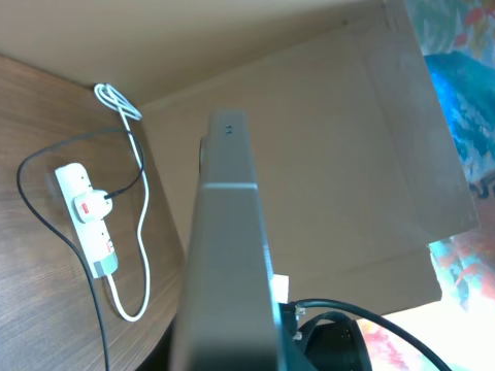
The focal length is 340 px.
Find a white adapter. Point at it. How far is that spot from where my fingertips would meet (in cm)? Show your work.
Where the fingertips would meet: pixel (223, 304), depth ≈ 9.5 cm
White adapter: pixel (89, 206), depth ≈ 54.3 cm
Forward = object depth − fingertip depth = 54.3 − 9.5 = 44.8 cm
Right of the fingertips ≈ -22.3 cm
Down from the fingertips ≈ 0.0 cm
Distance = √(forward² + right² + down²) = √(44.8² + (-22.3)² + 0.0²) = 50.0 cm
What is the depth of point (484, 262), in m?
2.098
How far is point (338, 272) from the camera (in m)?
0.895
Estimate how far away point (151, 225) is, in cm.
83.4
